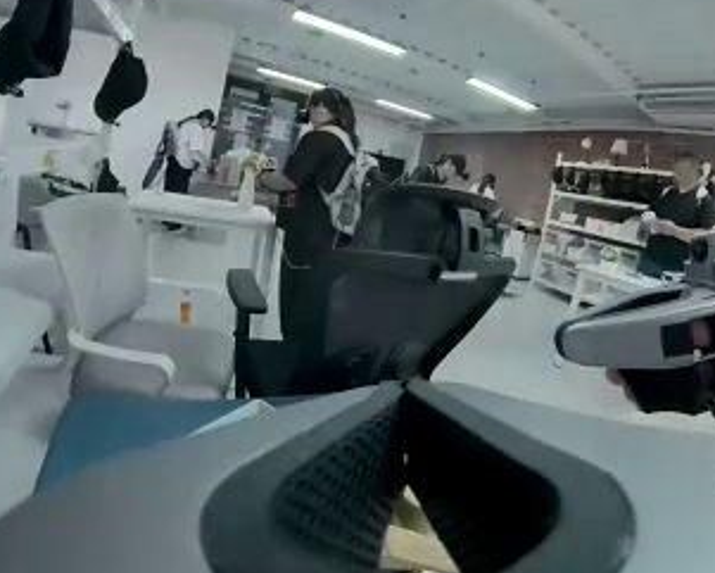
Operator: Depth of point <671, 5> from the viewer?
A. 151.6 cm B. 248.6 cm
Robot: A
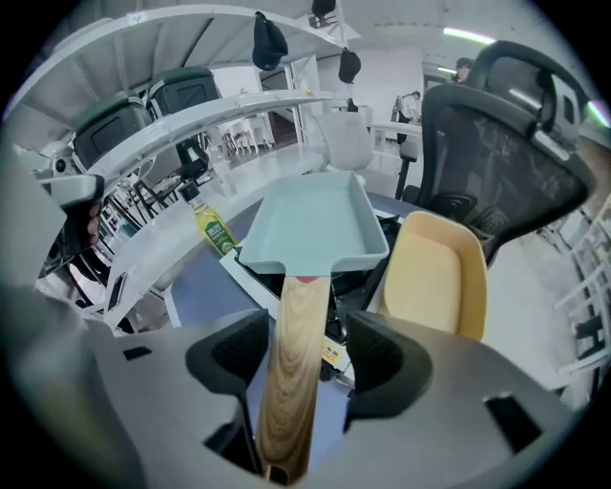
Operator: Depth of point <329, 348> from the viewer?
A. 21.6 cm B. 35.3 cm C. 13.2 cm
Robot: C
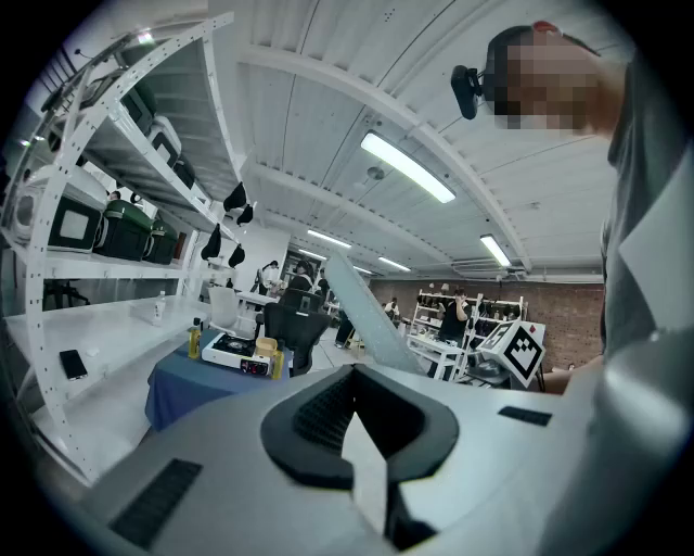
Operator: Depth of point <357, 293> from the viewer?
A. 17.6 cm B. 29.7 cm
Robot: A
